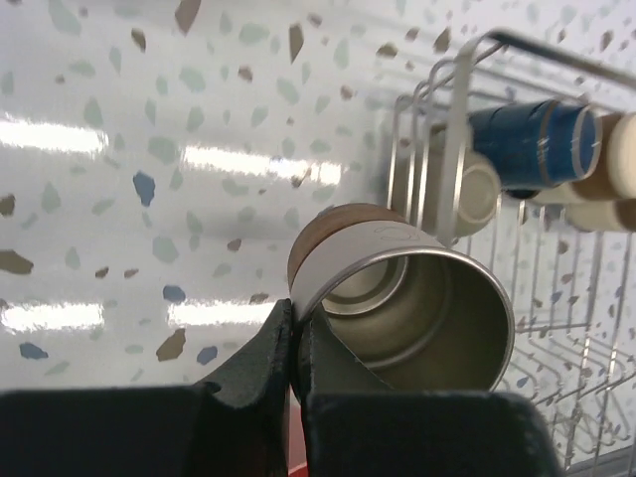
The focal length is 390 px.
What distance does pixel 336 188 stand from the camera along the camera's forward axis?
0.306m

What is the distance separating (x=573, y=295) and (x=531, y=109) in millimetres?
278

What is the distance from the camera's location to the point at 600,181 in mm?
289

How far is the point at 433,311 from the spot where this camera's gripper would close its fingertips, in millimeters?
64

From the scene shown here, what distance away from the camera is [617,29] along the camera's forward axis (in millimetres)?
425

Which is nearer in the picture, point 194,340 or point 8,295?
point 8,295

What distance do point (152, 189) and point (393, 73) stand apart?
0.679 ft

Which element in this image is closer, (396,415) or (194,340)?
(396,415)

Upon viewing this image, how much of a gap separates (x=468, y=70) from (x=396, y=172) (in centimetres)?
12.3

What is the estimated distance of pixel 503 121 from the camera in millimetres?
283

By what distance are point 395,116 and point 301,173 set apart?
0.314ft

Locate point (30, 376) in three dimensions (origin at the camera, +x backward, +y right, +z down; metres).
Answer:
(-0.235, -0.180, 0.082)

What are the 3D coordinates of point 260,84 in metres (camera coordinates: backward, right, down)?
(-0.272, -0.045, -0.110)

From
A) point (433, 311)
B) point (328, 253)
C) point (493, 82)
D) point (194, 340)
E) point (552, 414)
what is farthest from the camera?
point (552, 414)

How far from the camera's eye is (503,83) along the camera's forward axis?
0.366m

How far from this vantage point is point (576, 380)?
47.1 centimetres

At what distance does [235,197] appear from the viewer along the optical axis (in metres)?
0.274

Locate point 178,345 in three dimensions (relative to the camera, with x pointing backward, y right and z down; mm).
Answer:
(-269, -102, 72)

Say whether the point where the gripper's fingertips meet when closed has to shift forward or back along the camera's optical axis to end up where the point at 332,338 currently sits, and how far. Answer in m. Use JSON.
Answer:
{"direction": "back", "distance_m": 0.045}

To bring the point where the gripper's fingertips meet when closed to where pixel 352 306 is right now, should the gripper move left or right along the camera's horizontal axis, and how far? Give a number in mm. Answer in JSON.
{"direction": "right", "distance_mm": 22}

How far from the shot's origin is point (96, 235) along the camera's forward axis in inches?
9.49

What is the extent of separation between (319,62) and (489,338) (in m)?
0.231

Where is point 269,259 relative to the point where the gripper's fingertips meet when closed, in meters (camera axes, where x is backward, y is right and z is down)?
(-0.142, -0.033, -0.011)

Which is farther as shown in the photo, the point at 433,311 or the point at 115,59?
the point at 115,59

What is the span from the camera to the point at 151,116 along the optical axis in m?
0.246

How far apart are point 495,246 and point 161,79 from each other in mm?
327

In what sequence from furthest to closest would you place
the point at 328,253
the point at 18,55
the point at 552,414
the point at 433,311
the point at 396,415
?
the point at 552,414 → the point at 18,55 → the point at 433,311 → the point at 328,253 → the point at 396,415
